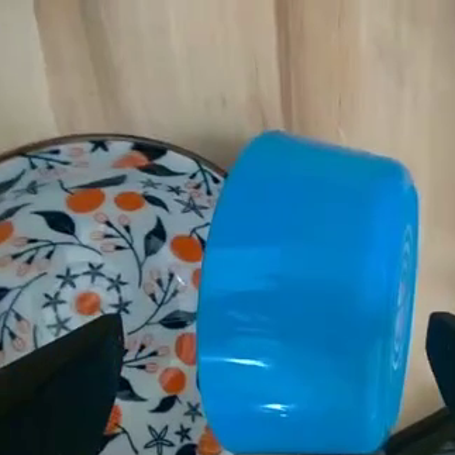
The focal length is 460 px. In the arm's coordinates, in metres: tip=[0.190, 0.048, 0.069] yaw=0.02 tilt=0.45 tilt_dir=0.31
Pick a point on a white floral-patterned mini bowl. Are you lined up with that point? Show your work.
White floral-patterned mini bowl: pixel (55, 241)
Spot straight below the gripper: (271, 331)
Error right in the picture ≈ -0.045 m
Error up in the picture ≈ 0.015 m
Picture right, in the arm's axes = (cos(yaw), sin(yaw)) = (cos(0.02), sin(0.02)) = (1.000, 0.020)
Picture up, in the arm's axes = (-sin(yaw), cos(yaw)) = (-0.020, 1.000)
Move = error right × picture right + error up × picture up = -0.045 × (1.000, 0.020) + 0.015 × (-0.020, 1.000) = (-0.045, 0.014) m
Target = tip + move = (0.190, 0.048) + (-0.045, 0.014) = (0.145, 0.062) m
Length of the move = √((-0.045)² + 0.014²) = 0.047 m
Lined up (within 0.02 m)? 0.047 ≥ 0.02, so no
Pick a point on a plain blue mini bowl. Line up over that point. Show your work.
Plain blue mini bowl: pixel (306, 304)
Spot straight below the gripper: (271, 331)
Error right in the picture ≈ 0.008 m
Error up in the picture ≈ 0.007 m
Picture right, in the arm's axes = (cos(yaw), sin(yaw)) = (cos(0.02), sin(0.02)) = (1.000, 0.020)
Picture up, in the arm's axes = (-sin(yaw), cos(yaw)) = (-0.020, 1.000)
Move = error right × picture right + error up × picture up = 0.008 × (1.000, 0.020) + 0.007 × (-0.020, 1.000) = (0.008, 0.007) m
Target = tip + move = (0.190, 0.048) + (0.008, 0.007) = (0.198, 0.055) m
Length of the move = √(0.008² + 0.007²) = 0.011 m
Lined up before the move (within 0.02 m)? 0.011 < 0.02, so yes
